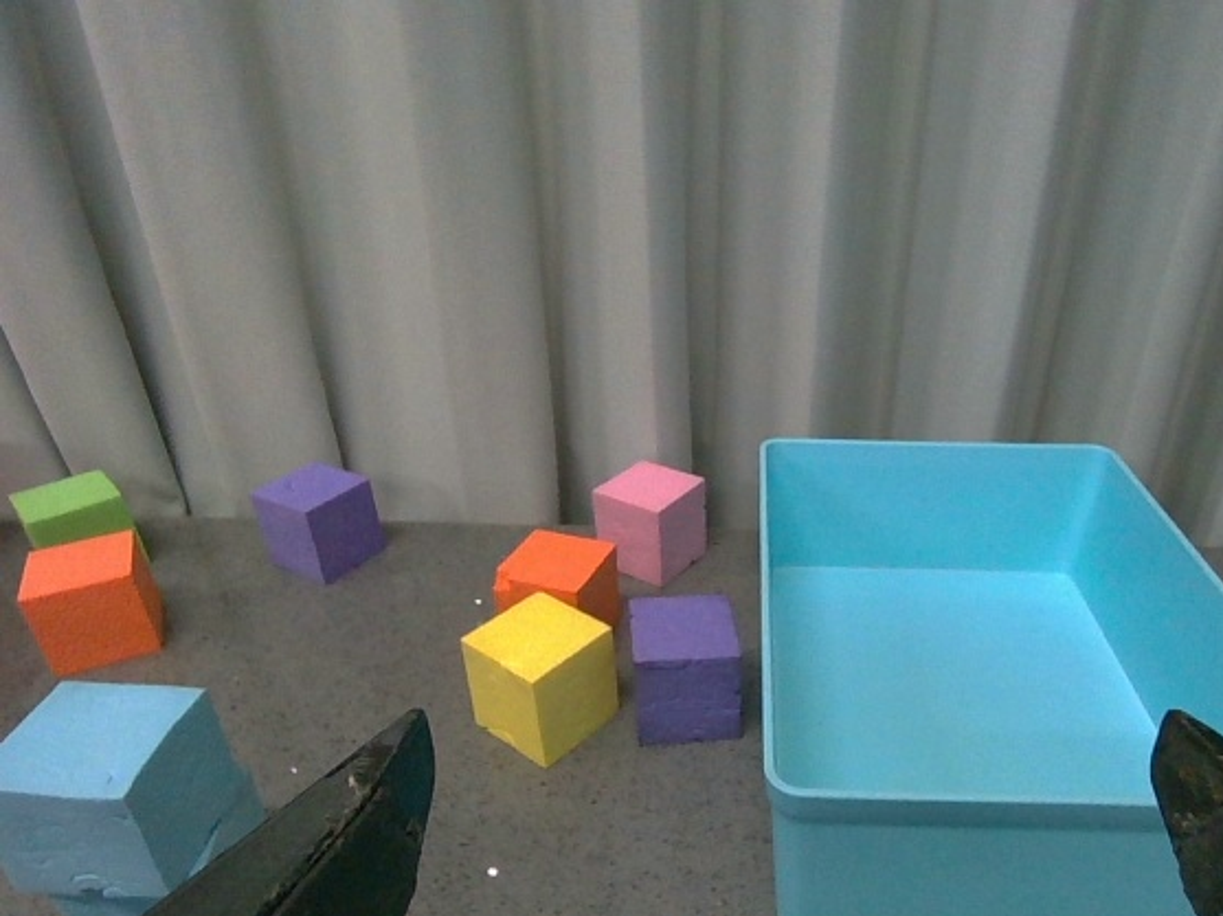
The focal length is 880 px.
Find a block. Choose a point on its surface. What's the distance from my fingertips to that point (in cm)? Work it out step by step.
Where the fingertips would meet: pixel (772, 734), depth ≈ 10.0 cm
Block: pixel (539, 664), depth ≈ 45.4 cm
Forward = object depth - fingertip depth = 45.4 - 10.0 = 35.4 cm
Right of the fingertips ≈ -9.3 cm
Down from the fingertips ≈ 4.3 cm
Distance = sqrt(forward^2 + right^2 + down^2) = sqrt(35.4^2 + (-9.3)^2 + 4.3^2) = 36.9 cm
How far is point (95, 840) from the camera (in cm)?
32.7
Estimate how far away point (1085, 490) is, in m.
0.609
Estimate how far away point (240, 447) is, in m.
0.667
